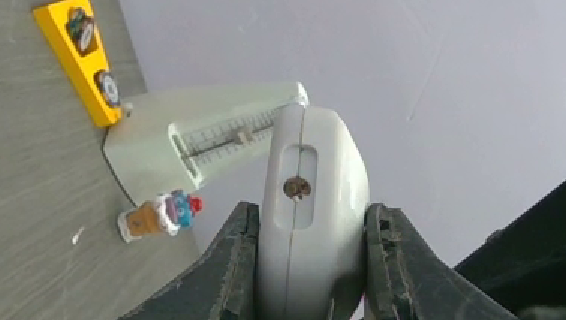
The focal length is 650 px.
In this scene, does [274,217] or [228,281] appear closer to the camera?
[228,281]

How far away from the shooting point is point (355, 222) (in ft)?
0.412

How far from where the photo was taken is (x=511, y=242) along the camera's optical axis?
0.643 ft

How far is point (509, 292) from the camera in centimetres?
19.8

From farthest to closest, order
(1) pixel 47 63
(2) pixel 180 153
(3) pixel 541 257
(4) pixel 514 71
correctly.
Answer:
(4) pixel 514 71
(2) pixel 180 153
(1) pixel 47 63
(3) pixel 541 257

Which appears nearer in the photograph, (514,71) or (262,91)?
(262,91)

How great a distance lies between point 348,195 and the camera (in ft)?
0.415

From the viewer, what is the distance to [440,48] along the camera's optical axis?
814mm

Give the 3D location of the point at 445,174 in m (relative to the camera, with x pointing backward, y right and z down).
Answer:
(-0.839, 0.215, 0.019)

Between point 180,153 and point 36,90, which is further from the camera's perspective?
point 180,153

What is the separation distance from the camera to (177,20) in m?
0.843

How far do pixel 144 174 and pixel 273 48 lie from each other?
269 mm

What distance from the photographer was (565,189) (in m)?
0.193

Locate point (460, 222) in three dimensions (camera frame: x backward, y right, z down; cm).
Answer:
(-84.7, 23.7, 8.2)

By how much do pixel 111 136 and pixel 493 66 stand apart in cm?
47.6

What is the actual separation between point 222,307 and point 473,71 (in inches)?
30.75

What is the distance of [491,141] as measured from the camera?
0.826 meters

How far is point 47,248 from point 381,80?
476 millimetres

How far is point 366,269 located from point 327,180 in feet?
0.063

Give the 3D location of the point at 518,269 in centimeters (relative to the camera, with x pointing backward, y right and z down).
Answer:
(-19.3, 7.2, 3.4)

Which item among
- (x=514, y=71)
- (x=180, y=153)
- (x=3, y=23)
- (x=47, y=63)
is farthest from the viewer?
(x=514, y=71)

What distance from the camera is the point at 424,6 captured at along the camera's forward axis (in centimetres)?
80.8

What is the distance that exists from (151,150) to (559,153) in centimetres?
51.7
